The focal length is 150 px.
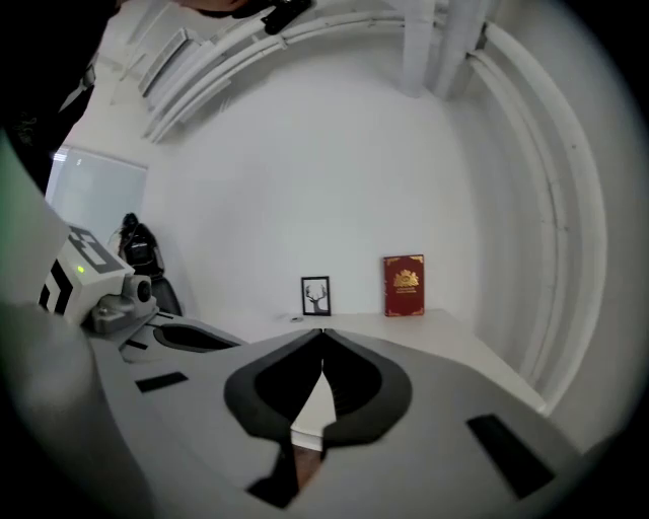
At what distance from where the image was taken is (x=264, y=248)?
2.822ft

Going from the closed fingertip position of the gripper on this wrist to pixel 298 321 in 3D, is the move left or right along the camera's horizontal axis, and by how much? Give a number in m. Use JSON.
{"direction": "left", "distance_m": 0.113}

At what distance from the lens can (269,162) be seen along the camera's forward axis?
0.844 meters

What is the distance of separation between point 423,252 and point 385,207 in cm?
27.6

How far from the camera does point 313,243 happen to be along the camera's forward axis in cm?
77.6

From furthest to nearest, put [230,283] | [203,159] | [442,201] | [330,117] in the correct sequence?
1. [203,159]
2. [230,283]
3. [330,117]
4. [442,201]

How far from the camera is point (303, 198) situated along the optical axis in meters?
0.785

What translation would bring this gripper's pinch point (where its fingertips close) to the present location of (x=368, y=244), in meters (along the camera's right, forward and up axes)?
(0.218, 0.596, 0.108)

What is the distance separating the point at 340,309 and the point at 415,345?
15.80 inches

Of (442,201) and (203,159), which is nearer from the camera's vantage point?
(442,201)

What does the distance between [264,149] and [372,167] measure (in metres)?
0.714

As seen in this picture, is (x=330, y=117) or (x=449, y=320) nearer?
(x=449, y=320)

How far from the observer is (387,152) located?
0.657m

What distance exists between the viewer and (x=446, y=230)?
23.48 inches

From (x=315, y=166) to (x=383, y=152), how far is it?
36.5cm

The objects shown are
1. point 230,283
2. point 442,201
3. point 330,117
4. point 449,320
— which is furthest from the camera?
point 230,283

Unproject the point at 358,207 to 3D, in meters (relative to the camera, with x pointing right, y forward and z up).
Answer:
(0.167, 0.710, 0.238)

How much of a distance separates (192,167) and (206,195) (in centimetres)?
53.8

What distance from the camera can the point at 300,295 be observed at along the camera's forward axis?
799mm

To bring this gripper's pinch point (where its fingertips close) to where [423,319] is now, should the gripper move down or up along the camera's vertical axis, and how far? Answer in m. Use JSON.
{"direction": "down", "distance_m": 0.211}

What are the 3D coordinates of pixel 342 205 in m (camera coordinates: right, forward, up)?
(0.091, 0.731, 0.254)

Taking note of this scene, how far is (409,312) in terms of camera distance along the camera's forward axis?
60.8 cm

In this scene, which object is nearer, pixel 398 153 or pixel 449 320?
pixel 449 320

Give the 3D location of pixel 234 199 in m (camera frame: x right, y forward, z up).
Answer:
(-0.610, 0.926, 0.393)

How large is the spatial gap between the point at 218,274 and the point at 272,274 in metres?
0.494

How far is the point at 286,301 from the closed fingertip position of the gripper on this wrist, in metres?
0.771

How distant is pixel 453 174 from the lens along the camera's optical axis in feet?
1.863
